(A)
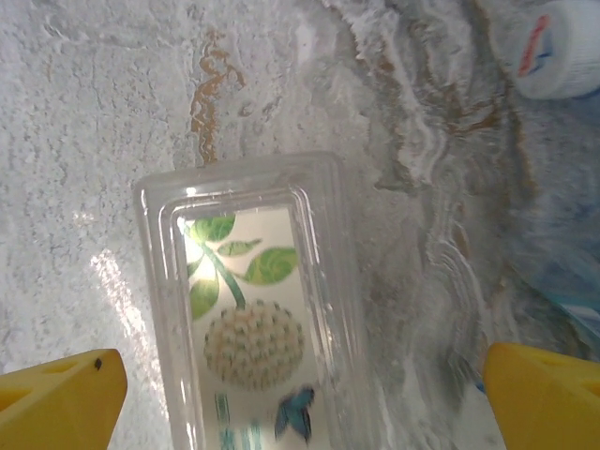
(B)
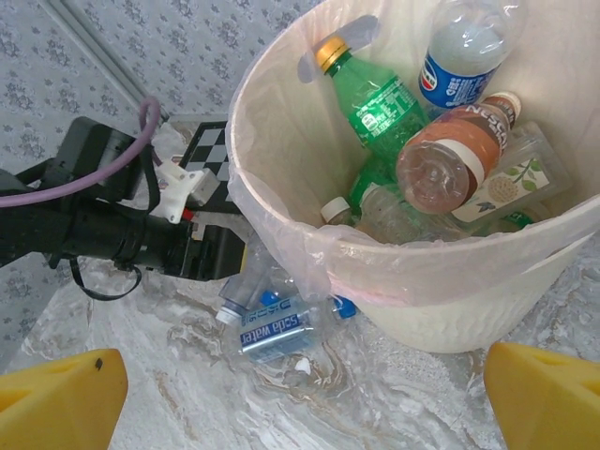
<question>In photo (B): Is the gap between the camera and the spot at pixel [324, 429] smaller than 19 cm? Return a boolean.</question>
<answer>False</answer>
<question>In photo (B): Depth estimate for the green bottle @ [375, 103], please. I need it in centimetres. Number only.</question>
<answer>30.8</answer>
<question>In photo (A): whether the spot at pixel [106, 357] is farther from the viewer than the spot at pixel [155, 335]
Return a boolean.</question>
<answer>False</answer>
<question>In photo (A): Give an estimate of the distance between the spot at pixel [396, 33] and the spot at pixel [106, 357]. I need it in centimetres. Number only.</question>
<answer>16.0</answer>
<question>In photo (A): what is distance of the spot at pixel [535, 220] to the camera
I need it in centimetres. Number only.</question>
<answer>15.4</answer>
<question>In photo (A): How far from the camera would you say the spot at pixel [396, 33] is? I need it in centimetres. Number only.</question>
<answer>15.6</answer>
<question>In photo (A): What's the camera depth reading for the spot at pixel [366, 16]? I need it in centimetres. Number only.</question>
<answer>15.6</answer>
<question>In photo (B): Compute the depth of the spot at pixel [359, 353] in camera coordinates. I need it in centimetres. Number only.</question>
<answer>44.2</answer>
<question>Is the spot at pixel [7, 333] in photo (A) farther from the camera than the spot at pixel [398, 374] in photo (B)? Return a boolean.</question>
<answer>False</answer>
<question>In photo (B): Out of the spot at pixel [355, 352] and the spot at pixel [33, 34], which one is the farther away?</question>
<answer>spot at pixel [33, 34]</answer>
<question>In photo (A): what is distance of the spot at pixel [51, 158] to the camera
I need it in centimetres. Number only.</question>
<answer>14.9</answer>
